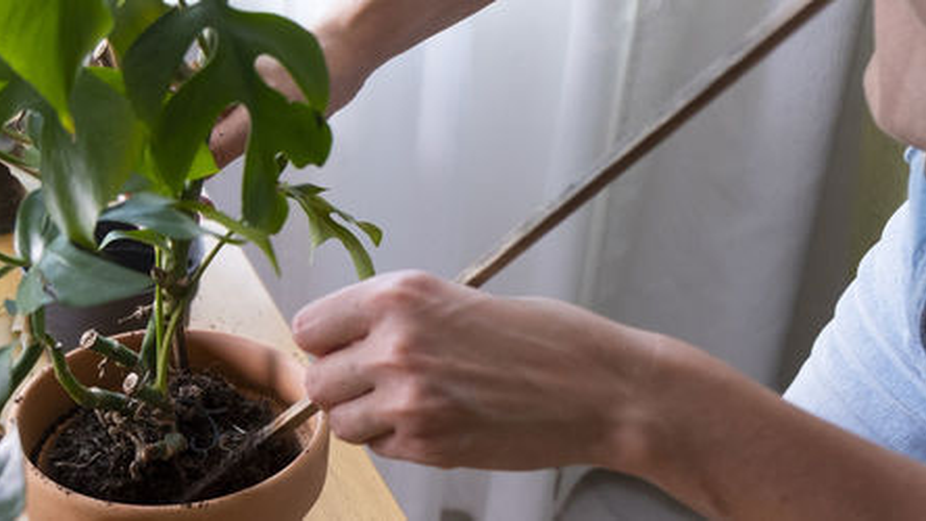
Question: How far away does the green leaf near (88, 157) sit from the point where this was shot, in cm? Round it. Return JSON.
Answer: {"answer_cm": 76}

